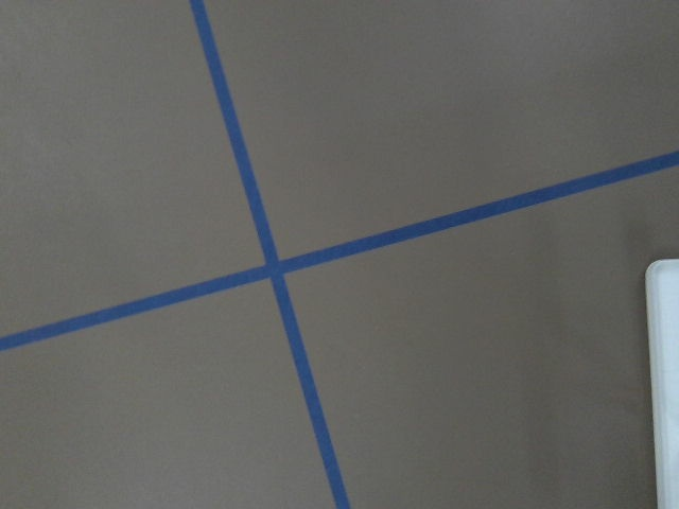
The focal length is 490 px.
The surface at x=450, y=431 from the surface at x=389, y=157, distance, in centimeters? Just the number.
19.8
What's the depth of the surface at x=450, y=431 in this frame, in centimeters? Just the number.
35.0
From the surface at x=495, y=156, how far is the surface at x=55, y=390, in centimeters? Just the number.
35.6
Camera distance of the surface at x=389, y=157, in centimeters? Just the number.
34.7
